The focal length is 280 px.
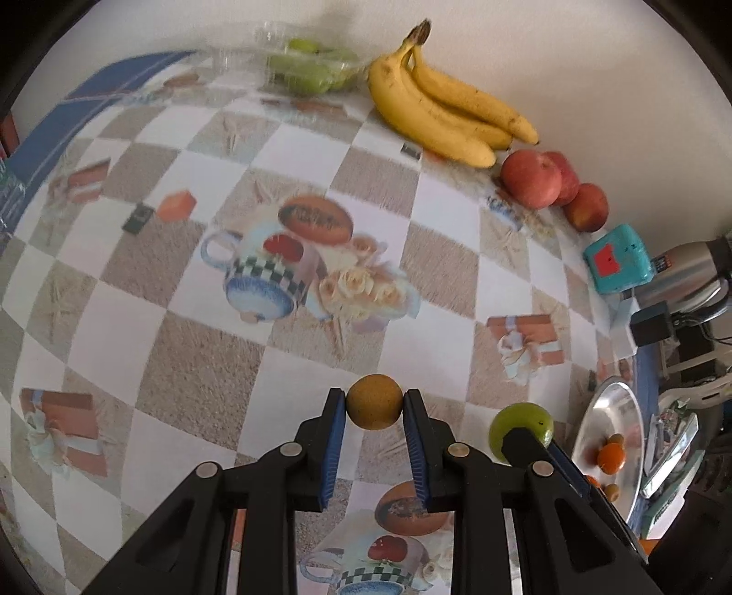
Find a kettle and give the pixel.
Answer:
[686, 275]

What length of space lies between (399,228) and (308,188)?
0.07m

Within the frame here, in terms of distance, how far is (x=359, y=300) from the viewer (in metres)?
0.17

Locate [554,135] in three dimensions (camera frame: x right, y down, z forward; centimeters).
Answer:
(27.6, -28.0, 28.4)

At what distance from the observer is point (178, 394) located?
124mm

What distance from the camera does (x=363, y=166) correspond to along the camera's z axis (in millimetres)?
209

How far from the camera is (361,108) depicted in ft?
0.81

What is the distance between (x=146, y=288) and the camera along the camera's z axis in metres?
0.13

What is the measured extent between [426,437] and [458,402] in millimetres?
102

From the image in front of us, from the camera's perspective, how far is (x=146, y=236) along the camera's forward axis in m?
0.14

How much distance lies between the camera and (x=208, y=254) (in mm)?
151

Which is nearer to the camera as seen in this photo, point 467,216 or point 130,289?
point 130,289

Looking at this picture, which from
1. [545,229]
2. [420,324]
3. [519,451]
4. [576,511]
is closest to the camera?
[576,511]

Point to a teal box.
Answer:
(618, 261)

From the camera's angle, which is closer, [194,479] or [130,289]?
[194,479]

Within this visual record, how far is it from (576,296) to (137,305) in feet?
1.34

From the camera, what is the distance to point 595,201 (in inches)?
11.07

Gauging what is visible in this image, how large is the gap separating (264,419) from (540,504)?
132 mm

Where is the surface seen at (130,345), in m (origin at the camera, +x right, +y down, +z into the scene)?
(-0.140, 0.014, 0.120)

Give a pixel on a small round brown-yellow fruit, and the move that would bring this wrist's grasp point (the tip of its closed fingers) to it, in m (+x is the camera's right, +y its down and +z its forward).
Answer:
(374, 401), offset (0.002, -0.003, -0.020)
